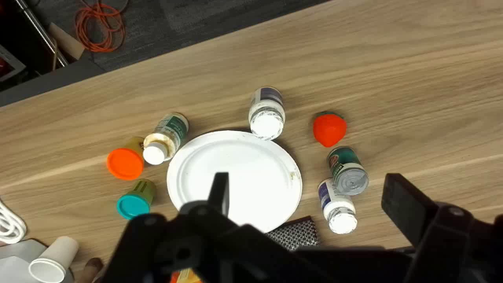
### Dragging the white bottle at (163,140) to the right in the image: toward the centre or away from the centre?
toward the centre

### Looking at a transparency of this image from its reverse side, is the white bottle at (163,140) to the left or right?
right

### Pulling the teal-lidded container at (135,201) toward the side edge of the photo it's closest to: left or right?
left

